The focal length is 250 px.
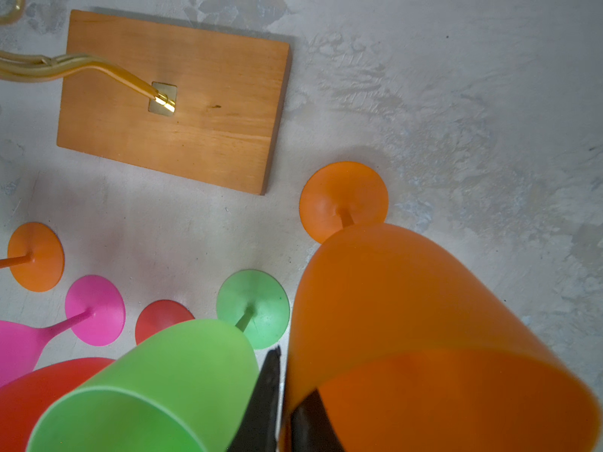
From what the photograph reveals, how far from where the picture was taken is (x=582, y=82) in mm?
212

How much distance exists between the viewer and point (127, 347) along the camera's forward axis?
268 mm

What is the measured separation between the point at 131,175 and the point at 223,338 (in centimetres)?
20.6

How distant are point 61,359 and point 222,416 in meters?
0.316

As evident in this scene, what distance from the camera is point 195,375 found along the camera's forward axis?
10.2 centimetres

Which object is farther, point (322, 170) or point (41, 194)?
point (41, 194)

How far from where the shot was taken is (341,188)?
222 mm

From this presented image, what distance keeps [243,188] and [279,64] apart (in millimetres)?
101

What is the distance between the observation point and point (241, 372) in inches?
4.90

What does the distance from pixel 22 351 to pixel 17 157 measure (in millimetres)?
209

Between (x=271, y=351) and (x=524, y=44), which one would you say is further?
(x=524, y=44)

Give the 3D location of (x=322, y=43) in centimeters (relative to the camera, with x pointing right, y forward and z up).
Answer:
(1.8, 22.5, 15.2)

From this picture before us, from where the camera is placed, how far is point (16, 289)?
0.276m

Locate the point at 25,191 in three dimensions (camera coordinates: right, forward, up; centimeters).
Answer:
(-30.9, 26.4, 3.6)

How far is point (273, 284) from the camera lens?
247 mm

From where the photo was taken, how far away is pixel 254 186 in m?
0.220

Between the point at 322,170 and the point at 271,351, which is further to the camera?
the point at 322,170
